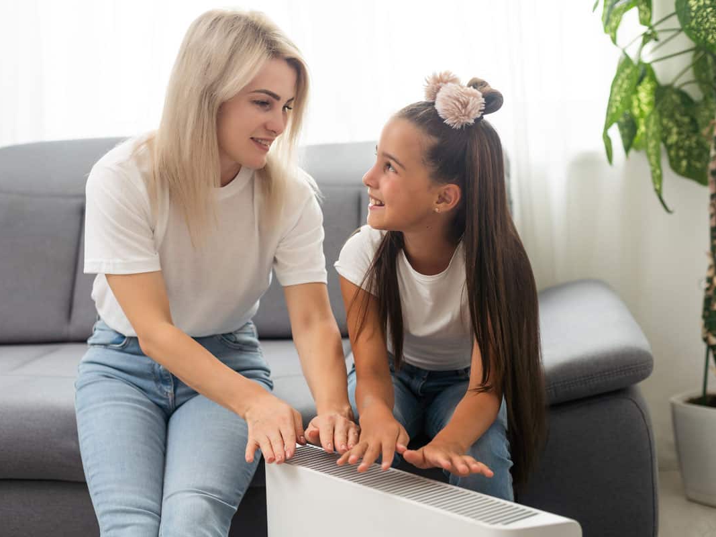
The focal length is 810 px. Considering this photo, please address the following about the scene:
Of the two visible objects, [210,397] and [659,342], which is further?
[659,342]

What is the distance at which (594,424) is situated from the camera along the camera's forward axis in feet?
5.11

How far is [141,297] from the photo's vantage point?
1.35 metres

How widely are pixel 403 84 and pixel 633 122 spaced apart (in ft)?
2.13

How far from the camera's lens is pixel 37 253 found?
2.12 meters

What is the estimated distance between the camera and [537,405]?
56.4 inches

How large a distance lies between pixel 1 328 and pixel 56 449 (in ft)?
2.31

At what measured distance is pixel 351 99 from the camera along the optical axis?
94.3 inches

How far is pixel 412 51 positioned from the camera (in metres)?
2.33

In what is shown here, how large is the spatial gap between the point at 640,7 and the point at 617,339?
2.97ft

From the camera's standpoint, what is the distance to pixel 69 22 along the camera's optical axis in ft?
8.20

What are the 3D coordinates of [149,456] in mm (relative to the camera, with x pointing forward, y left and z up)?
(1277, 332, -300)

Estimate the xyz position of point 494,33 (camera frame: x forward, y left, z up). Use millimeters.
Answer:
(2256, -381, 657)

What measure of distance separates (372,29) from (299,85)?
0.96 meters

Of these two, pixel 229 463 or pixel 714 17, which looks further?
pixel 714 17

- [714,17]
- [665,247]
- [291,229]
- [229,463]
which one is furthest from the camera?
[665,247]

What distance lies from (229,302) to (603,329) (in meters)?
0.77

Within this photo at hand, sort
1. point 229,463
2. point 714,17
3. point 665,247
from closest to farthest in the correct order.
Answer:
point 229,463, point 714,17, point 665,247

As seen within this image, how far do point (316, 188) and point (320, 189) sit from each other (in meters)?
0.44

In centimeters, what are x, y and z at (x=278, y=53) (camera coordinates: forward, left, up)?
(138, 14, 37)

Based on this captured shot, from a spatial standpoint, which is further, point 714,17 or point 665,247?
point 665,247

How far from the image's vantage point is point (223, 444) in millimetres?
1294

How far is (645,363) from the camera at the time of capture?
1537 mm
